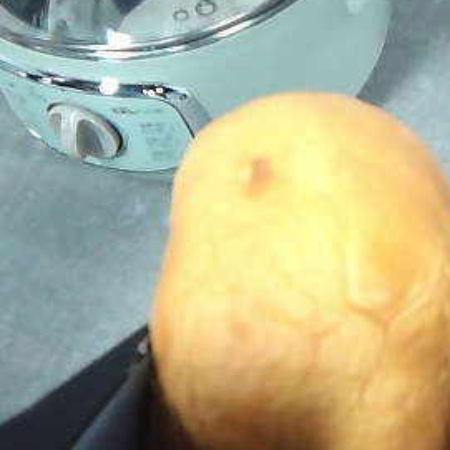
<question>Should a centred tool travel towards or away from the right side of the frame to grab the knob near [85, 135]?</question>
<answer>away from</answer>
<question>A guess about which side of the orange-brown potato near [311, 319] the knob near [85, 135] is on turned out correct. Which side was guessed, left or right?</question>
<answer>left</answer>
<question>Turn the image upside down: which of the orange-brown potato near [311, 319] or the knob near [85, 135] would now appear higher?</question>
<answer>the orange-brown potato</answer>
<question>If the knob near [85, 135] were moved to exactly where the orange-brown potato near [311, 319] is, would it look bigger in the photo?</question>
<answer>yes</answer>
